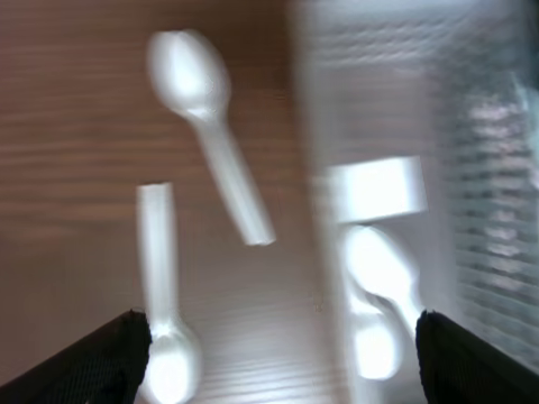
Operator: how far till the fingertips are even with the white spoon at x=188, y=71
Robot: 8.3 inches.
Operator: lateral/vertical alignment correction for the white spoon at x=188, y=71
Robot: Shift 2.6 inches left and 1.6 inches up.
